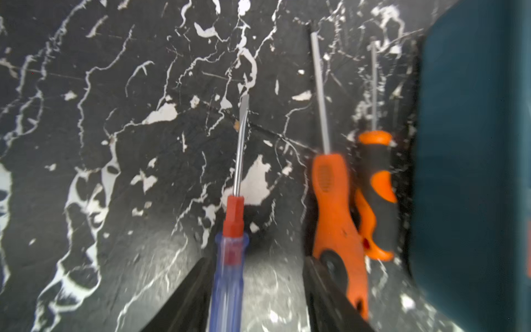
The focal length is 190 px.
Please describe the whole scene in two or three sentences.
Three screwdrivers rest on a glossy black surface with white marble-like veins; one has a translucent blue and red handle, and the other two have orange and black handles. A teal container stands along the right side, partly out of view. Two dark gripper fingers reach in from the bottom edge near the screwdrivers.

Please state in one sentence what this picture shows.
The picture shows three screwdrivers lying on a dark, white-veined surface beside a teal container, with dark gripper fingers at the bottom edge.

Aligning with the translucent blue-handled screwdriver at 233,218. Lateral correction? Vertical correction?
You'd go 17 millimeters left and 7 millimeters up.

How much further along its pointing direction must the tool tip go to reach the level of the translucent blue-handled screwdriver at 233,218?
Approx. 26 millimeters.

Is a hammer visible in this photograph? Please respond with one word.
No

